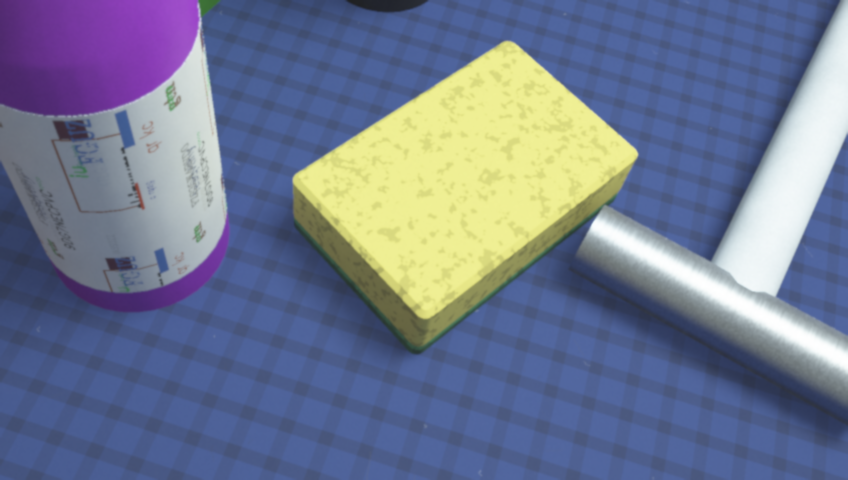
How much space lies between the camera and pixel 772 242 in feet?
1.066

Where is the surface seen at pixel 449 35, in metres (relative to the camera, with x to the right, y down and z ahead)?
(0.011, -0.087, 0.392)

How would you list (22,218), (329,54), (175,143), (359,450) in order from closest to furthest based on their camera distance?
(175,143) < (359,450) < (22,218) < (329,54)

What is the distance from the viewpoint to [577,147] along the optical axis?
0.329 meters

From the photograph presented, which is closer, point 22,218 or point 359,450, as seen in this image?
point 359,450

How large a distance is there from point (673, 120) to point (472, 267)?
13.3 cm

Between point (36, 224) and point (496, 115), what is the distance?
0.158 metres

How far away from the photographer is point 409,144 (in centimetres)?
32.2

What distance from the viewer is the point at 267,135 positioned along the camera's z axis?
35.6cm

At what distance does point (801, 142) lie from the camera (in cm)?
35.0

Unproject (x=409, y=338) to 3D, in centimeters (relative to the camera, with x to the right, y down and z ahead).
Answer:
(-0.5, 3.3, 30.8)

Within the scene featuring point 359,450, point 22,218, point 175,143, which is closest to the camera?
point 175,143

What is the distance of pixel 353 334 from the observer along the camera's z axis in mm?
318

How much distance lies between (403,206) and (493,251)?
34 millimetres

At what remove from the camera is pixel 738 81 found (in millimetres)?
397

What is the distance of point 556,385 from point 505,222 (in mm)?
59

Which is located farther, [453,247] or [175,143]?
[453,247]

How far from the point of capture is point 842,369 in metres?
0.303

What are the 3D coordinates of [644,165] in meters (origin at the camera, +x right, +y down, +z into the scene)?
(0.088, -0.030, 0.368)

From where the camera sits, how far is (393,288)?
295 mm

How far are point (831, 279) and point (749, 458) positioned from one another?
0.084 m

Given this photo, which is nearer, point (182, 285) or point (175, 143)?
point (175, 143)

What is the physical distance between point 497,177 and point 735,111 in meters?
0.130
